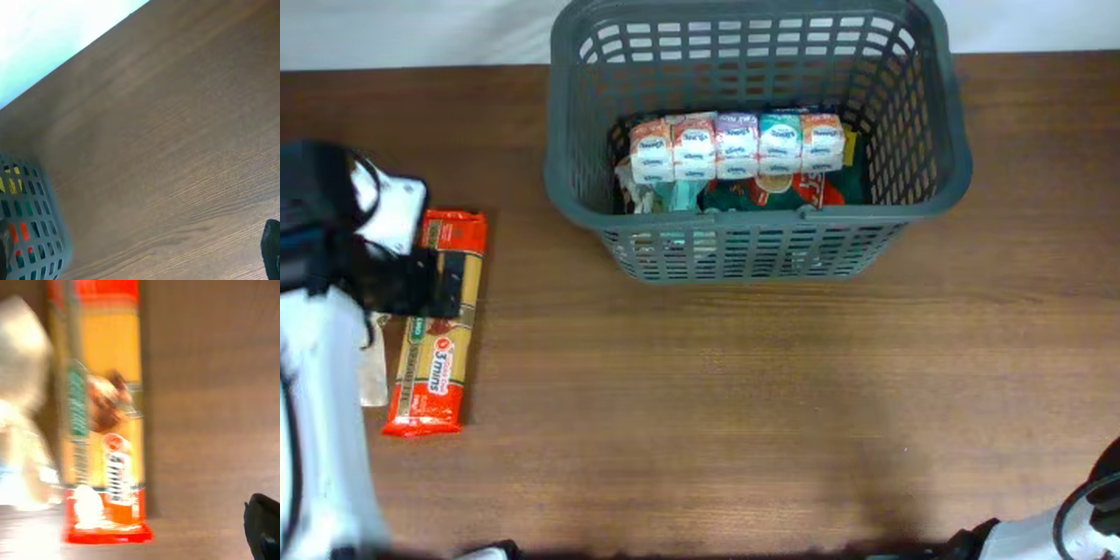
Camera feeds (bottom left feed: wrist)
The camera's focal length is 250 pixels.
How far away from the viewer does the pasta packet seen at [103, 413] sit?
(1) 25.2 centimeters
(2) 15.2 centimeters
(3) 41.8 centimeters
(1)

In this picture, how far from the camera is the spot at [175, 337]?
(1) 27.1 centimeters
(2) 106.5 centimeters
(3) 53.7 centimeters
(1)

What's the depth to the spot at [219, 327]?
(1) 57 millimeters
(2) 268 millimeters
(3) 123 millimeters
(2)

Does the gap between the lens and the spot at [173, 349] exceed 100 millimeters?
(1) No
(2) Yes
(2)

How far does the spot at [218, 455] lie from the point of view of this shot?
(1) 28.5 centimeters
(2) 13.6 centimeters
(1)

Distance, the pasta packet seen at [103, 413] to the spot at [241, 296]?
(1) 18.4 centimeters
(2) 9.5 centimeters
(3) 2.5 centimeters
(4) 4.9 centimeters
(1)

